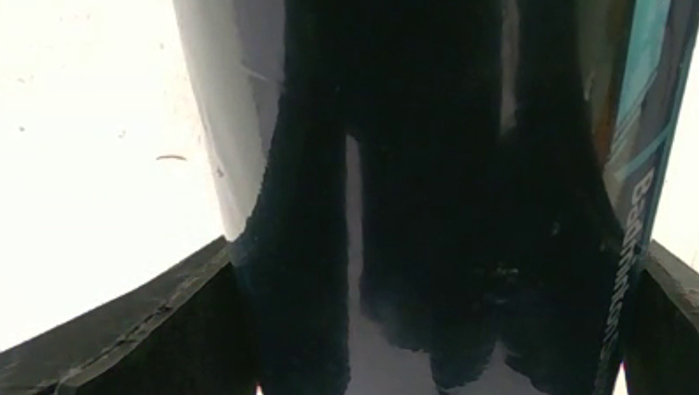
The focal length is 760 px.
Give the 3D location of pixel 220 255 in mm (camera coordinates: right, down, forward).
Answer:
(-21, 9, 132)

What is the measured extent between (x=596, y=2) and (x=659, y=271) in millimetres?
54

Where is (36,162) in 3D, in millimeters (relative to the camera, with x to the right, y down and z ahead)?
(-97, -12, 256)

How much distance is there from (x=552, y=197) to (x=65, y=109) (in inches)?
7.74

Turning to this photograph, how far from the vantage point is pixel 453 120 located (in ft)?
0.263

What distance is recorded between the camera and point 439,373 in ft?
0.342

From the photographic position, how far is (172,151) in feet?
0.842

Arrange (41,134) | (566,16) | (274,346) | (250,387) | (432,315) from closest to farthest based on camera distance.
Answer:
(566,16) → (432,315) → (274,346) → (250,387) → (41,134)

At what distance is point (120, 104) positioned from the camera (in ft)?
0.825

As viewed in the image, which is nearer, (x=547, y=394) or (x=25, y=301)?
(x=547, y=394)

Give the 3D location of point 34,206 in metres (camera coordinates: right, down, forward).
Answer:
(-0.098, 0.002, 0.260)

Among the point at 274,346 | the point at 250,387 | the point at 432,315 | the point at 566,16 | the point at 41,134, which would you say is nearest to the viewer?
the point at 566,16

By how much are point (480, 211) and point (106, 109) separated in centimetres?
18.8

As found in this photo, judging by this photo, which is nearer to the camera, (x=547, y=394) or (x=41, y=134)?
(x=547, y=394)

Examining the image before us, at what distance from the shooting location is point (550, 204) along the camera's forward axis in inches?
3.64

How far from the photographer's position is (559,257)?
3.90 inches

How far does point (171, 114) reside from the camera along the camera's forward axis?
253 millimetres

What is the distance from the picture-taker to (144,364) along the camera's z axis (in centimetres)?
9.9

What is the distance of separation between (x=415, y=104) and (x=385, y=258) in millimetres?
21

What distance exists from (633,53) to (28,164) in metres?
0.217

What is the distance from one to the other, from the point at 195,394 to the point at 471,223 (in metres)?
0.051

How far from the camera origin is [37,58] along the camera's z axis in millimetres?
247
